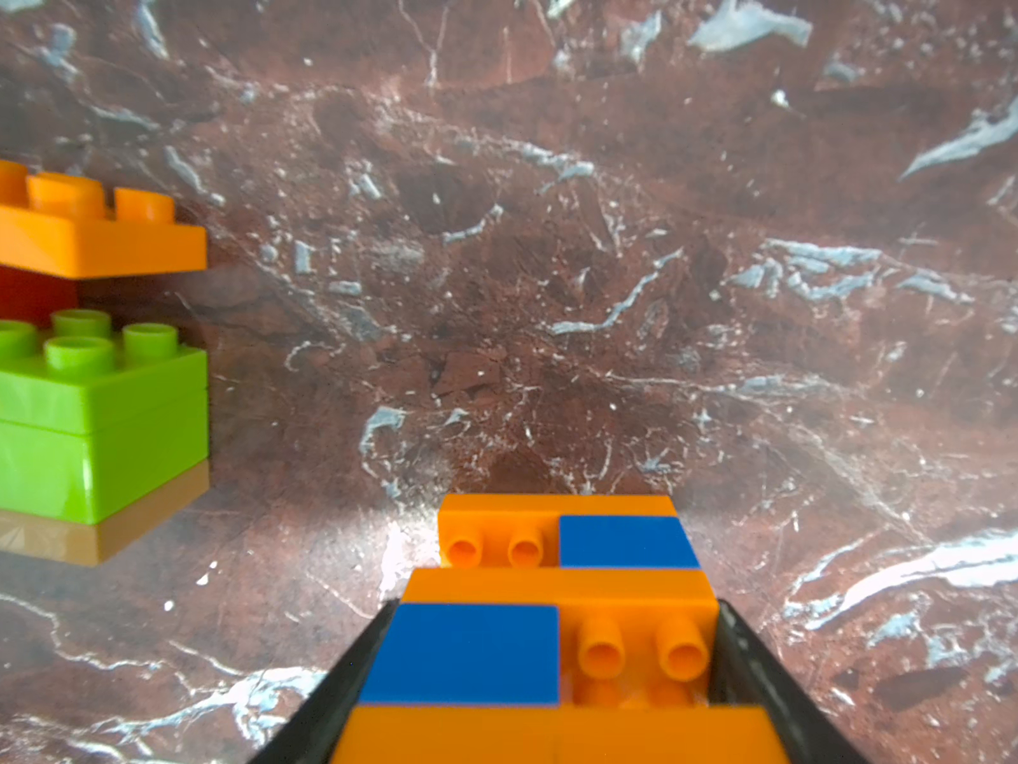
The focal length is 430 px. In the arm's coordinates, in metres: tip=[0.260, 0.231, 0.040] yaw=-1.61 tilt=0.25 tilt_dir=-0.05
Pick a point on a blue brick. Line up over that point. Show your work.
Blue brick: at (459, 654)
Spot straight below the gripper: (556, 620)
Gap right in the image ≈ -0.016 m
Gap up in the image ≈ 0.010 m (measured in the arm's xy plane; from this camera angle, the point appears below the landing spot)
Image right, in the arm's axes = (cos(yaw), sin(yaw)) = (cos(-1.61), sin(-1.61)) = (-0.039, -0.999)
Image up, in the arm's axes = (-sin(yaw), cos(yaw)) = (0.999, -0.039)
Move = gap right × image right + gap up × image up = -0.016 × (-0.039, -0.999) + 0.010 × (0.999, -0.039) = (0.011, 0.016) m
Target = tip + move = (0.260, 0.231) + (0.011, 0.016) = (0.271, 0.247) m
Distance to move = √(0.011² + 0.016²) = 0.019 m
Lined up before the move (within 0.02 m)? 0.019 < 0.02, so yes
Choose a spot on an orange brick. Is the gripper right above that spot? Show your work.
Orange brick: at (497, 529)
Spot straight below the gripper: (556, 620)
Gap right in the image ≈ -0.015 m
Gap up in the image ≈ 0.009 m
Image right, in the arm's axes = (cos(yaw), sin(yaw)) = (cos(-1.61), sin(-1.61)) = (-0.039, -0.999)
Image up, in the arm's axes = (-sin(yaw), cos(yaw)) = (0.999, -0.039)
Move = gap right × image right + gap up × image up = -0.015 × (-0.039, -0.999) + 0.009 × (0.999, -0.039) = (0.010, 0.015) m
Target = tip + move = (0.260, 0.231) + (0.010, 0.015) = (0.270, 0.246) m
Distance to move = √(0.010² + 0.015²) = 0.018 m
Lined up (within 0.02 m)? 0.018 < 0.02, so yes
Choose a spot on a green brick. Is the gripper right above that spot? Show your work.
Green brick: at (74, 380)
Spot straight below the gripper: (556, 620)
Gap right in the image ≈ -0.094 m
Gap up in the image ≈ 0.051 m
Image right, in the arm's axes = (cos(yaw), sin(yaw)) = (cos(-1.61), sin(-1.61)) = (-0.039, -0.999)
Image up, in the arm's axes = (-sin(yaw), cos(yaw)) = (0.999, -0.039)
Move = gap right × image right + gap up × image up = -0.094 × (-0.039, -0.999) + 0.051 × (0.999, -0.039) = (0.055, 0.092) m
Target = tip + move = (0.260, 0.231) + (0.055, 0.092) = (0.315, 0.323) m
Distance to move = √(0.055² + 0.092²) = 0.107 m
Lined up (within 0.02 m)? 0.107 ≥ 0.02, so no
